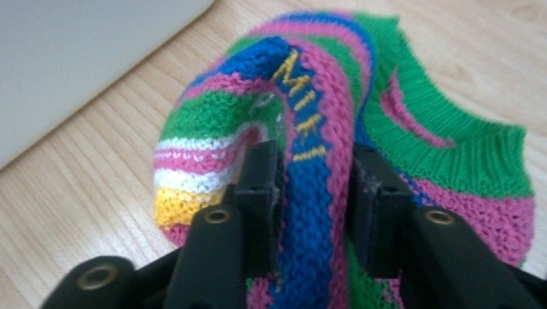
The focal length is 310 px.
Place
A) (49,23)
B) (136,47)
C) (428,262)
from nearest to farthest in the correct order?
(428,262) → (49,23) → (136,47)

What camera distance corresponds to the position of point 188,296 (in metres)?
0.05

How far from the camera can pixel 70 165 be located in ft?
0.49

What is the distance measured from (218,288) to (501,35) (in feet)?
0.64

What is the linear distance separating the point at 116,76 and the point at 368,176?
0.457ft

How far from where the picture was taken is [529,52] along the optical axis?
16.0 cm

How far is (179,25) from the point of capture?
167mm

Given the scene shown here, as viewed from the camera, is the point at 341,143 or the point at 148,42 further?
the point at 148,42

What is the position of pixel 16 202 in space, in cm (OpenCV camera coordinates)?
(-11.8, 2.2, 14.3)

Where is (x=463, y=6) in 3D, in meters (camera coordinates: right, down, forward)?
(0.107, -0.084, 0.173)

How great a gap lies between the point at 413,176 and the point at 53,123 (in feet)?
0.53

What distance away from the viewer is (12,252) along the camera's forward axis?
13.5 cm

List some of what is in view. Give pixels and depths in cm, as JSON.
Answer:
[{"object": "knit", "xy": [312, 160], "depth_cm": 7.4}]

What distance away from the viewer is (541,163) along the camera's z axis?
13.9 centimetres

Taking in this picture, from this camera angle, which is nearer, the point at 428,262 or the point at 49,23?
the point at 428,262

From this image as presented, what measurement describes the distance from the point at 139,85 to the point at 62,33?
1.75 inches

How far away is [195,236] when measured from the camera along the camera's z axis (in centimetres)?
6.3

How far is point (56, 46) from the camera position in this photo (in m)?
0.12
